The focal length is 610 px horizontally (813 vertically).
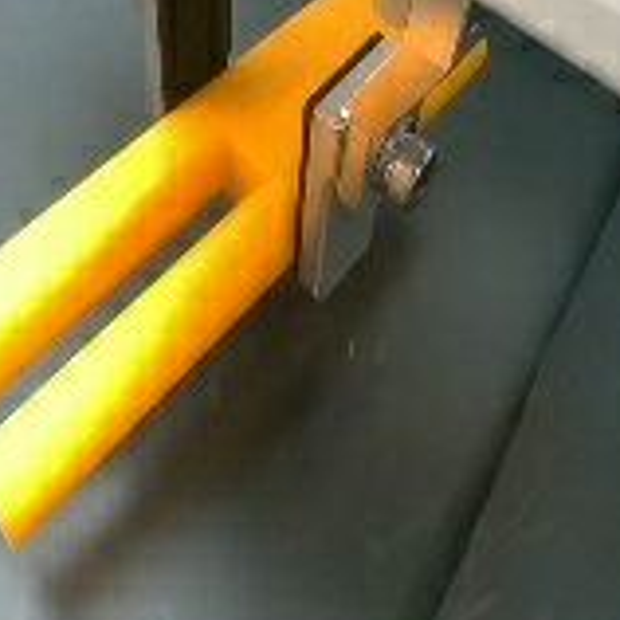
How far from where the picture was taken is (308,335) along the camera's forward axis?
0.540ft

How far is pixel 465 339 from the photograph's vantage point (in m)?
0.171

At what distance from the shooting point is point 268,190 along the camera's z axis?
0.454 feet

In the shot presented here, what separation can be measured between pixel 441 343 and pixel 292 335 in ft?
0.131

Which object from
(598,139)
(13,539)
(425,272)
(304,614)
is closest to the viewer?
(13,539)

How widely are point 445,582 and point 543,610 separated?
27 mm

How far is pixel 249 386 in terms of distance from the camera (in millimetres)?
155

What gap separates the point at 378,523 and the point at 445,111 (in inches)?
4.51

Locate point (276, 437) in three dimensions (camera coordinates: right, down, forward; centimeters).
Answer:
(-0.8, 2.3, 15.0)

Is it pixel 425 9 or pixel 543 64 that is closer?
pixel 425 9

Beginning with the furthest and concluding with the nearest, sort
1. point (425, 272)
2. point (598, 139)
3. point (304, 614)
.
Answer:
point (598, 139) > point (425, 272) > point (304, 614)

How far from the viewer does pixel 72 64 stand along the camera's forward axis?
0.201 meters

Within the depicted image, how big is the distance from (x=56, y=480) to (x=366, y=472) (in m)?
0.072

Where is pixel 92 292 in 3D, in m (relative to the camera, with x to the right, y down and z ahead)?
(-0.048, -0.003, 0.130)

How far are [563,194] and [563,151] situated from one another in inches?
0.60

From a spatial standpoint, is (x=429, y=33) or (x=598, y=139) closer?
(x=429, y=33)

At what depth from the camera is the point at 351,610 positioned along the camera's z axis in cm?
13.4

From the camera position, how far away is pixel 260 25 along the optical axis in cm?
22.2

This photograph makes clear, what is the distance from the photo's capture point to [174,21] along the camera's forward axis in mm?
138

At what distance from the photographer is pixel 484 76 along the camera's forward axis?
22.5 centimetres

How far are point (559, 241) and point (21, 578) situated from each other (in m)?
0.162

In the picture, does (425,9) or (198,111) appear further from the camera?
(198,111)

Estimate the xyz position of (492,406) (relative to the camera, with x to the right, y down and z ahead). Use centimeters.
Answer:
(4.6, 1.8, 16.3)
